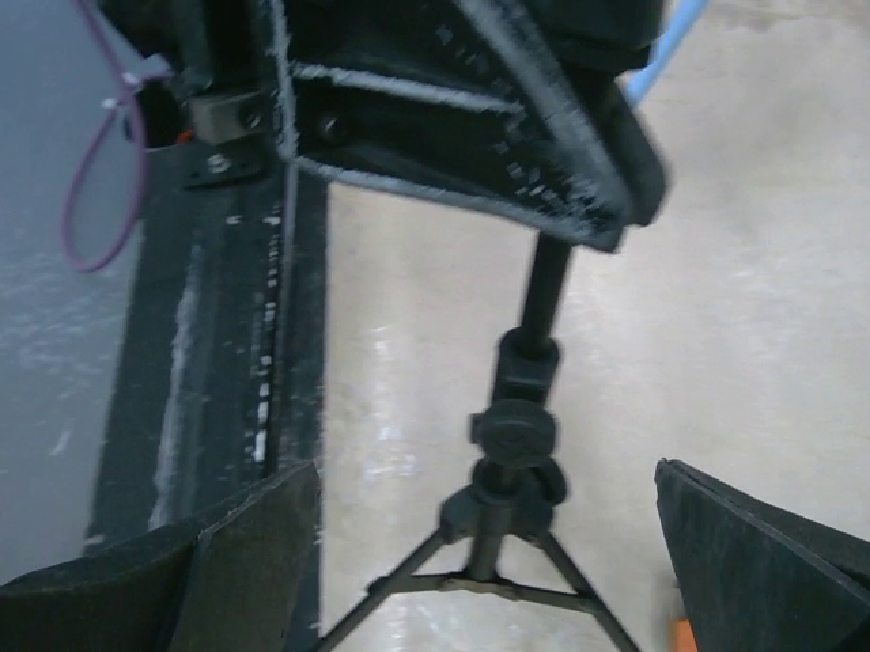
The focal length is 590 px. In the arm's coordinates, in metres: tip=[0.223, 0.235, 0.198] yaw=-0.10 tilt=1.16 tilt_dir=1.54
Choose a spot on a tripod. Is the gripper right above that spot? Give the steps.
Tripod: at (511, 496)
Where the gripper would land: (506, 498)
Gap right in the image ≈ 0.002 m
Gap up in the image ≈ 0.001 m
Image right, in the arm's axes = (cos(yaw), sin(yaw)) = (cos(-0.10), sin(-0.10)) = (0.995, -0.100)
Image up, in the arm's axes = (-sin(yaw), cos(yaw)) = (0.100, 0.995)
Move = gap right × image right + gap up × image up = 0.002 × (0.995, -0.100) + 0.001 × (0.100, 0.995) = (0.002, 0.001) m
Goal = tip + move = (0.223, 0.235) + (0.002, 0.001) = (0.225, 0.236) m
Length of the move = √(0.002² + 0.001²) = 0.002 m
Lined up (within 0.02 m)? 0.002 < 0.02, so yes
